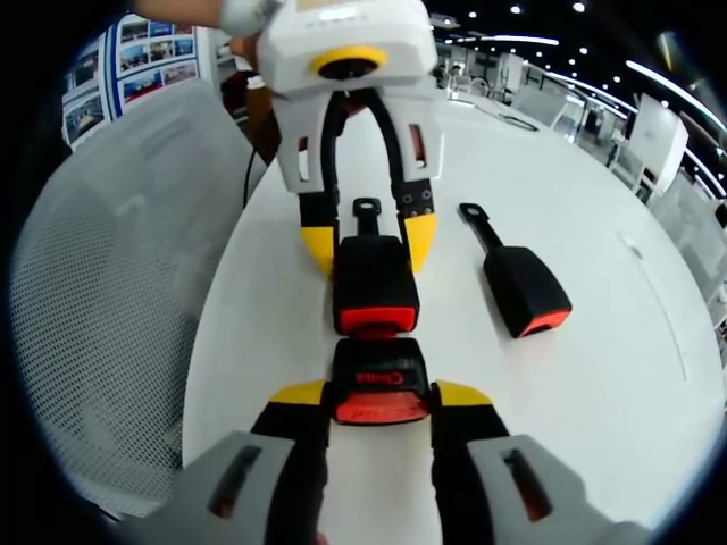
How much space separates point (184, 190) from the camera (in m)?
0.175

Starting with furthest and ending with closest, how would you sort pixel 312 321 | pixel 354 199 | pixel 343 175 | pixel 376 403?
pixel 343 175 → pixel 354 199 → pixel 312 321 → pixel 376 403

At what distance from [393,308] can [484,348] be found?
0.235 feet

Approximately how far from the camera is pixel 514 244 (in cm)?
20.9

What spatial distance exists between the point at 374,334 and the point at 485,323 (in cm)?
8.2

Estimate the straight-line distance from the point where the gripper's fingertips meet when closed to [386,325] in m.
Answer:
0.037

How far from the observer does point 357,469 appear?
9.9cm

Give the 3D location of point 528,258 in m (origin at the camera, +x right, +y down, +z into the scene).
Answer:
(0.123, -0.015, 0.160)

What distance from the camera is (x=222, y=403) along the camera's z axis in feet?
0.382

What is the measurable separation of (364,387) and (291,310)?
8.4 centimetres

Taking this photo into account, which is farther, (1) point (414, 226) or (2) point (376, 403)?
(1) point (414, 226)

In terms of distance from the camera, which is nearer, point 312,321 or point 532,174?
point 312,321

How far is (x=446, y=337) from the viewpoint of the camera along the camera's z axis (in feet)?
0.490

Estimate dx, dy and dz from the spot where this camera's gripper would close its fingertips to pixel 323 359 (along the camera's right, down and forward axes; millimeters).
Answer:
(-34, -11, 15)

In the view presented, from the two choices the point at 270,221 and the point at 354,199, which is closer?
the point at 270,221

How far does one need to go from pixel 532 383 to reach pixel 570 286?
4.64 inches

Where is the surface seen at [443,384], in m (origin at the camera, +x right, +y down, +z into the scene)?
(0.034, 0.050, 0.102)

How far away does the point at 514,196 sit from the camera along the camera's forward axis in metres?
0.269

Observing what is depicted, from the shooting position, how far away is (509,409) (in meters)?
0.116

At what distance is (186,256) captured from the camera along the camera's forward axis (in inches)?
7.07

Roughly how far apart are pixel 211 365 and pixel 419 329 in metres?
0.147

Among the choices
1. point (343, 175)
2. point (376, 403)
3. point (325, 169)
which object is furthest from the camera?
point (343, 175)

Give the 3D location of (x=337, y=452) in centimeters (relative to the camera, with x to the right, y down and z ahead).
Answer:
(-1.9, 9.5, 10.5)

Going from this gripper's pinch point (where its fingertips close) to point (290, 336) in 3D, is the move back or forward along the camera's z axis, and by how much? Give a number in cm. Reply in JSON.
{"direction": "forward", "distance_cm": 2.4}

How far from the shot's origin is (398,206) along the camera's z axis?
142 millimetres

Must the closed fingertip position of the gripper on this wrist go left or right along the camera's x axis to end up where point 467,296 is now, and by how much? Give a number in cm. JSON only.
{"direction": "right", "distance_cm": 6.7}

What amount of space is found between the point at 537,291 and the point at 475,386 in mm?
77
